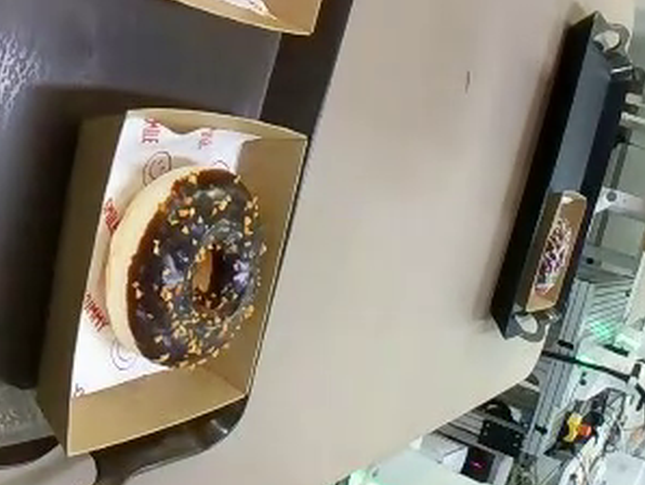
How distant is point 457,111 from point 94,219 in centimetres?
39.7

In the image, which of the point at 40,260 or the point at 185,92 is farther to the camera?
the point at 185,92

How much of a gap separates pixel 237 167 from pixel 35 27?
139mm

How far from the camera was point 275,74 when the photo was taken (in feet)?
1.332

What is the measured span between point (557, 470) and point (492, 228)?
6.690 ft

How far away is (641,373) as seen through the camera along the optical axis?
2.751m

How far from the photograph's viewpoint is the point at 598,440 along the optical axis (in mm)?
2755

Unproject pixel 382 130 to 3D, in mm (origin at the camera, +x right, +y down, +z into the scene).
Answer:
(40, -76, 528)

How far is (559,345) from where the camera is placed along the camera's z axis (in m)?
2.417

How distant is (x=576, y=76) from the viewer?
798 millimetres

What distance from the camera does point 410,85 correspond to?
54.5cm

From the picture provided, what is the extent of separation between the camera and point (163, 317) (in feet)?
1.082

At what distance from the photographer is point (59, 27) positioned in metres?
0.284

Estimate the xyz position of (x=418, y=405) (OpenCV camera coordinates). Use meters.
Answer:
(0.092, 0.159, 0.745)

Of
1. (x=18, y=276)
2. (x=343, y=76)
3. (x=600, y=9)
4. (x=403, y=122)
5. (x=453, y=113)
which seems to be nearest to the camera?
(x=18, y=276)

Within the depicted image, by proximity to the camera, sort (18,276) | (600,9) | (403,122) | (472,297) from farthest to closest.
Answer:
(600,9)
(472,297)
(403,122)
(18,276)

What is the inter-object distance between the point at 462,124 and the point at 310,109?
26.5 cm

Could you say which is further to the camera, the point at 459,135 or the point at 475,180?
the point at 475,180

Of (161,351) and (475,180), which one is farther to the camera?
(475,180)

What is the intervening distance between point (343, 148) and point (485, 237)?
1.064 feet

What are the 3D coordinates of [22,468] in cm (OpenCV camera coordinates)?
(-13.8, 10.0, 32.9)

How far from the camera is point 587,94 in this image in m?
0.926

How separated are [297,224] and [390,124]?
0.369 ft
